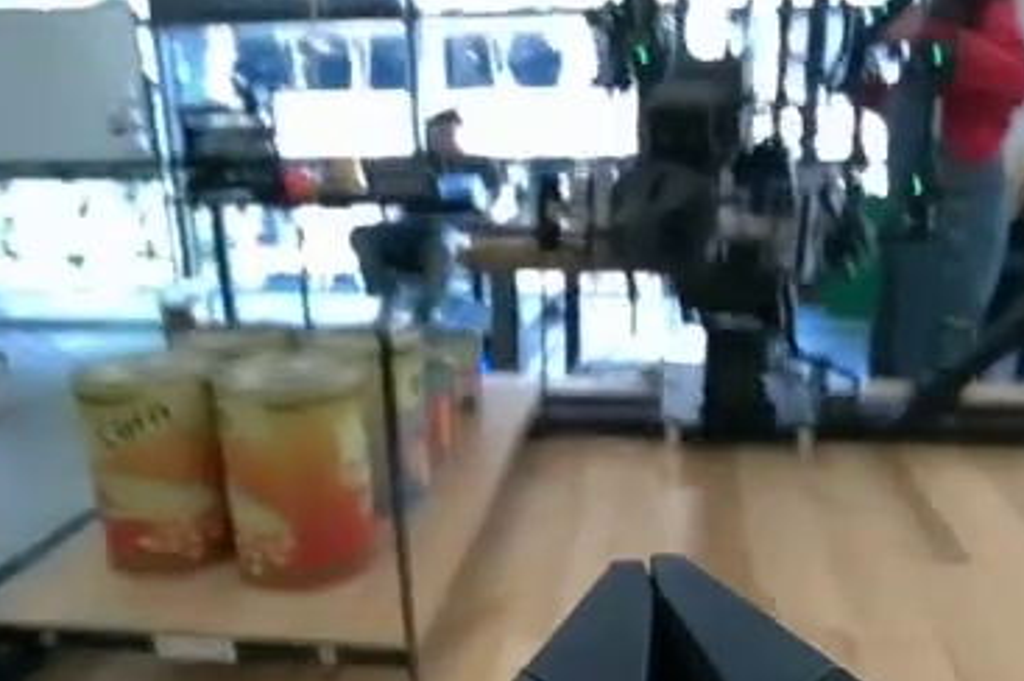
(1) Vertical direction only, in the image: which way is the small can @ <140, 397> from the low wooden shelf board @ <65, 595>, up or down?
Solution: up
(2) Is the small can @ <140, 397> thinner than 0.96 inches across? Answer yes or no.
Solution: No.
